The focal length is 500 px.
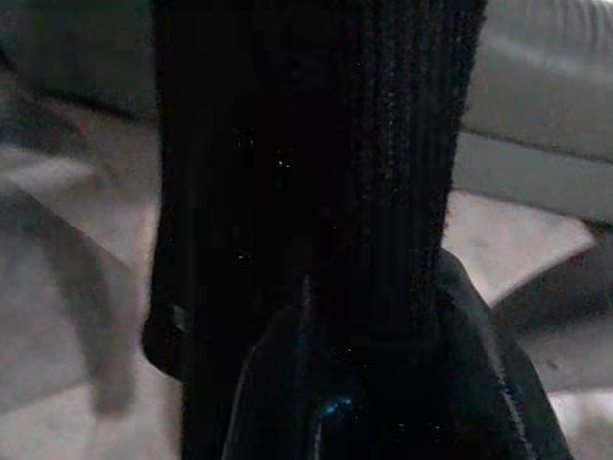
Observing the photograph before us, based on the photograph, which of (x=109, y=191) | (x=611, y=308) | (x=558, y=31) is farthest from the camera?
(x=109, y=191)

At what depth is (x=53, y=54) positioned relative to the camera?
91.6 cm

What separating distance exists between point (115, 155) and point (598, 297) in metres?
0.916

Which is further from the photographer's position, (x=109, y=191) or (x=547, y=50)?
(x=109, y=191)

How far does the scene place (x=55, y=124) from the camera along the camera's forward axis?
1.025 meters

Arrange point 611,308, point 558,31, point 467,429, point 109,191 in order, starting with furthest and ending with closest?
point 109,191 → point 558,31 → point 611,308 → point 467,429

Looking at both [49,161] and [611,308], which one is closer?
[611,308]

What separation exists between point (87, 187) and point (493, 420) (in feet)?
3.259

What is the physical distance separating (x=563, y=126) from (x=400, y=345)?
90.5cm

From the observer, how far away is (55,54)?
914 mm

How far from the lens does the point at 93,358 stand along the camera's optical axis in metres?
0.773

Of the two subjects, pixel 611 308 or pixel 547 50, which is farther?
pixel 547 50

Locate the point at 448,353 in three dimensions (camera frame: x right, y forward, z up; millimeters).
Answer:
(18, 62, -16)

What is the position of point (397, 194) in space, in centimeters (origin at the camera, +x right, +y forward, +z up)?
(1.1, 5.7, 0.4)

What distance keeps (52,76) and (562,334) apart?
39.45 inches

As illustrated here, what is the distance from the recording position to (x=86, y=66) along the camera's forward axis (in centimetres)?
91.3

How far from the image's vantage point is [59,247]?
87.4 centimetres

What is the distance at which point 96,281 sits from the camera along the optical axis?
848 millimetres

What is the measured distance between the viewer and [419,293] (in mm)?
62

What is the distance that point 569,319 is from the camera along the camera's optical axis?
32.0cm

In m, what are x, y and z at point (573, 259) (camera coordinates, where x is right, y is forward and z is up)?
(0.185, 0.332, -0.021)

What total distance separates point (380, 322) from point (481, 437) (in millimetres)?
18

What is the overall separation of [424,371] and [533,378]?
0.014m
